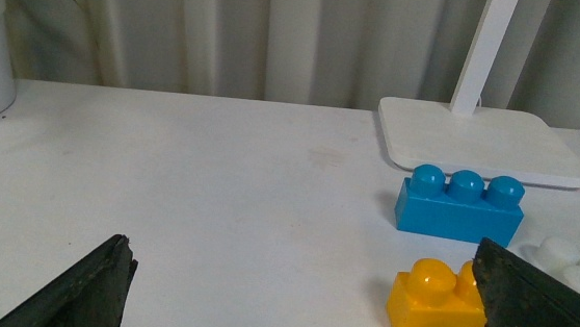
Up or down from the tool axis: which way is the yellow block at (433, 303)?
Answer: down
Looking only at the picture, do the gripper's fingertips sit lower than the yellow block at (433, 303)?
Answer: no
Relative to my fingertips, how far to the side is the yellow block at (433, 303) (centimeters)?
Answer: 10.1 centimeters to the right
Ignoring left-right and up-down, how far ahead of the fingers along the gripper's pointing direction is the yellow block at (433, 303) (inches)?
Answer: ~4.2 inches
